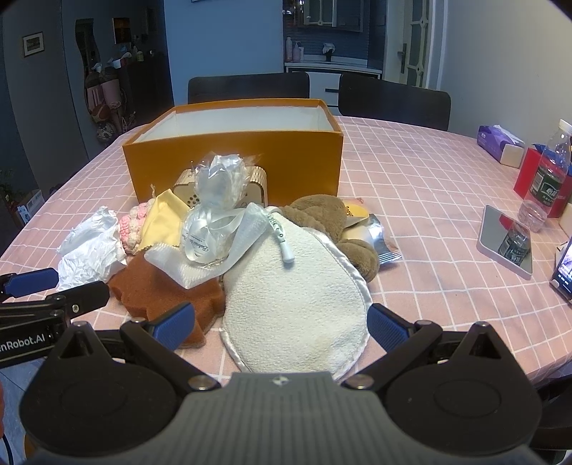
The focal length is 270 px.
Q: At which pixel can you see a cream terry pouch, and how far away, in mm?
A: 296,304, 202 mm
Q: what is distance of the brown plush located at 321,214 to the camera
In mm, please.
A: 259 mm
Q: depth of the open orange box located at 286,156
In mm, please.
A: 308 mm
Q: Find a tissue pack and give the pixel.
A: 497,143
